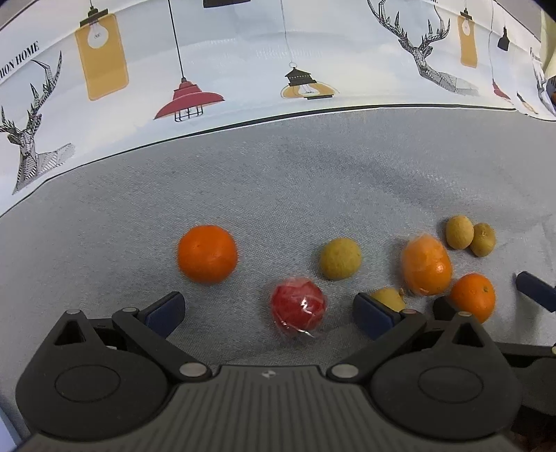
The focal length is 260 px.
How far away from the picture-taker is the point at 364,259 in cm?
16.3

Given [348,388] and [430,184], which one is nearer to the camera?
[348,388]

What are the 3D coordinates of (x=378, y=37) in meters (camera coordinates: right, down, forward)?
(0.160, -0.288, 0.277)

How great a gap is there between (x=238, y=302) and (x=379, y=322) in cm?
8.4

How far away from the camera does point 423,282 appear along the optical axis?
0.138 m

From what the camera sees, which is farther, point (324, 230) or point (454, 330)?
point (324, 230)

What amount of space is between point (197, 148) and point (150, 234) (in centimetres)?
9.1

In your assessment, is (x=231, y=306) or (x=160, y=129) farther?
(x=160, y=129)

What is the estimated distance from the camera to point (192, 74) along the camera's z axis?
25.8 cm

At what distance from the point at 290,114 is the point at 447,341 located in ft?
0.777

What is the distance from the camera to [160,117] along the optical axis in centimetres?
25.0

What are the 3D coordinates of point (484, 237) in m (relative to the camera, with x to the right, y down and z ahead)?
(0.170, 0.005, 0.153)

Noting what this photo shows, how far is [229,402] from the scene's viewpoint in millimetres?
49

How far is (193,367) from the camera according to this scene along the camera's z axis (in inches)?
2.40

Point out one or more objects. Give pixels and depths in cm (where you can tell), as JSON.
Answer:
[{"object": "round yellow fruit", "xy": [341, 258], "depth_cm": 15.0}, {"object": "grey cloth", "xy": [278, 181], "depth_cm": 19.8}, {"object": "stem", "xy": [402, 292]}, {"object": "big orange", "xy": [207, 254], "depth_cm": 14.5}]

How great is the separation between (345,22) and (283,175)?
0.879 feet

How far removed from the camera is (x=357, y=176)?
0.655 ft

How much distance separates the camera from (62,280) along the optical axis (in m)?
0.157
